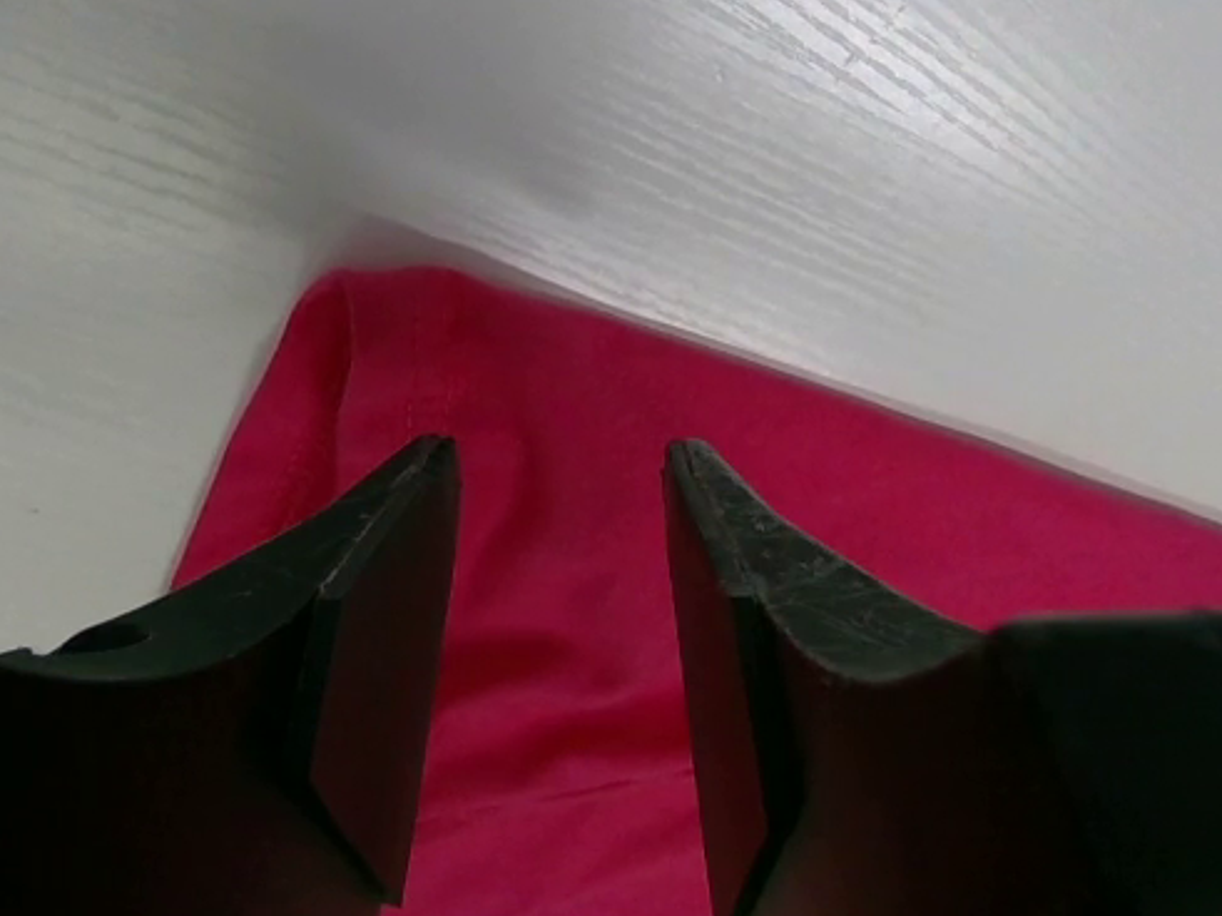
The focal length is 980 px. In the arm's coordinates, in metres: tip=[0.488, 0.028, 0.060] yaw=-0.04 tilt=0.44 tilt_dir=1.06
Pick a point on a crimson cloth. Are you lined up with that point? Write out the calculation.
Crimson cloth: pixel (558, 822)
Going straight down, the gripper lands at: (519, 330)
Error right in the picture: about 0.004 m
Error up in the picture: about -0.146 m
Picture right, in the arm's axes = (cos(yaw), sin(yaw)) = (cos(-0.04), sin(-0.04)) = (0.999, -0.040)
Picture up, in the arm's axes = (-sin(yaw), cos(yaw)) = (0.040, 0.999)
Move = error right * picture right + error up * picture up = 0.004 * (0.999, -0.040) + (-0.146) * (0.040, 0.999) = (-0.002, -0.146) m
Goal = tip + move = (0.488, 0.028) + (-0.002, -0.146) = (0.486, -0.118) m
Distance to move = sqrt((-0.002)^2 + (-0.146)^2) = 0.146 m
Lined up (within 0.02 m)? 0.146 >= 0.02, so no
